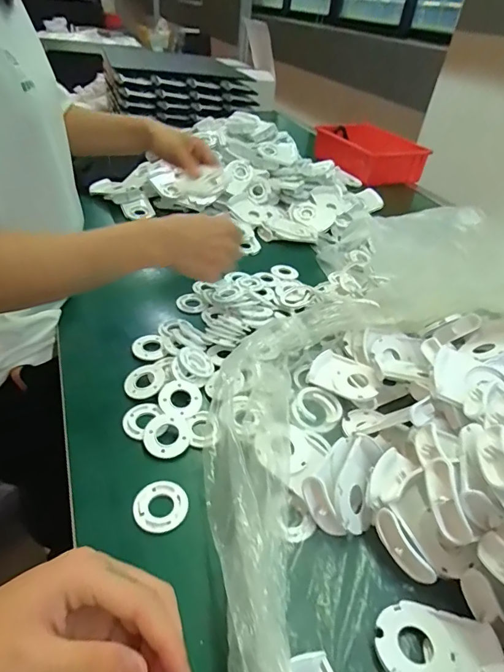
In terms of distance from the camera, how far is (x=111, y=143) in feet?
2.161

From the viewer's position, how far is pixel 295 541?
339 mm

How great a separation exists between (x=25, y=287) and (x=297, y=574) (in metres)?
0.336

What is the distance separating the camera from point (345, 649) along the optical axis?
0.287 metres

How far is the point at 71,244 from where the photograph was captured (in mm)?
379

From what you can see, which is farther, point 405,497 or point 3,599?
point 405,497

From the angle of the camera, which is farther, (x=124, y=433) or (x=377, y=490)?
(x=124, y=433)

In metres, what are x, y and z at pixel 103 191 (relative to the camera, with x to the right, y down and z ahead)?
(-0.310, -0.301, 0.861)

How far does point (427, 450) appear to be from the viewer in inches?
13.68

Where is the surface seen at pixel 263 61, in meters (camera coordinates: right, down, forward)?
(0.052, -1.247, 1.877)

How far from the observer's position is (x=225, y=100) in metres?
1.148

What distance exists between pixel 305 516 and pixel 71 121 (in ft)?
2.036

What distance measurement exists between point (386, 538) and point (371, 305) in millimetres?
282

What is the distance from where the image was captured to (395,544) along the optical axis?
0.319 m

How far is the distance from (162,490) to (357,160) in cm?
108.4

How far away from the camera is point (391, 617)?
30.0cm

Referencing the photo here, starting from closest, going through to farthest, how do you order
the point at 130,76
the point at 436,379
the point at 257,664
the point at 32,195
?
the point at 257,664, the point at 436,379, the point at 32,195, the point at 130,76

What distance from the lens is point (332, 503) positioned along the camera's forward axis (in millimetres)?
335

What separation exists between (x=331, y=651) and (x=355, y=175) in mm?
1122

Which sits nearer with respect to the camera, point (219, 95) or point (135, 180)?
point (135, 180)

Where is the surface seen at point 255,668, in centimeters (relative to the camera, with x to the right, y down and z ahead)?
(0.2, 19.2, 23.8)

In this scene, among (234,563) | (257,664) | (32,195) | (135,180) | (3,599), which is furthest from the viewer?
(135,180)

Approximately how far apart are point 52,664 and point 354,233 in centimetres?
66.6
